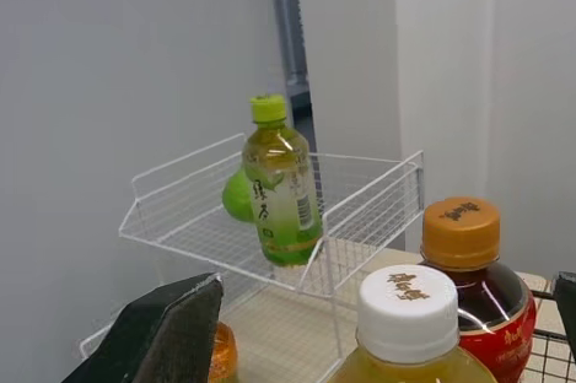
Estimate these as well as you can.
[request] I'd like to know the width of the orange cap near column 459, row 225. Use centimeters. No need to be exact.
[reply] 3
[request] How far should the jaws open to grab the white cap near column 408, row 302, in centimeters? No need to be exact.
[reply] 3
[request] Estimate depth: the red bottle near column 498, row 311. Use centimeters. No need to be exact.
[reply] 18
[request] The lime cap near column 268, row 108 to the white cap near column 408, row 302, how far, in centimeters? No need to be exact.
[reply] 32
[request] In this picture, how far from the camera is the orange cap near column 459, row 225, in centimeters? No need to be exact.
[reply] 18
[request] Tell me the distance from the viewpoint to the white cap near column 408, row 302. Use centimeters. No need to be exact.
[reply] 13
